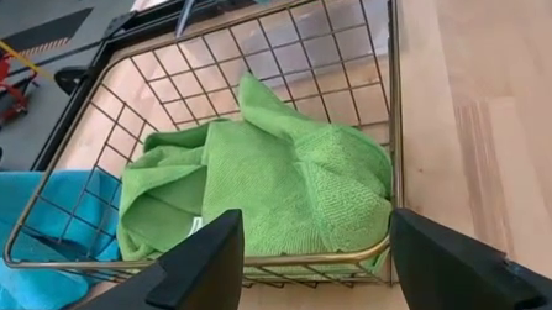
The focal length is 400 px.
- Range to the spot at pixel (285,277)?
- 26.6 centimetres
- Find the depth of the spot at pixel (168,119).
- 52.4 centimetres
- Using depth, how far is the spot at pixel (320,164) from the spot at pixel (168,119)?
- 30.7 centimetres
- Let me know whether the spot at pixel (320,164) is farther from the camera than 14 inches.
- No
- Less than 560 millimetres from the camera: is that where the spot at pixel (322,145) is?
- Yes
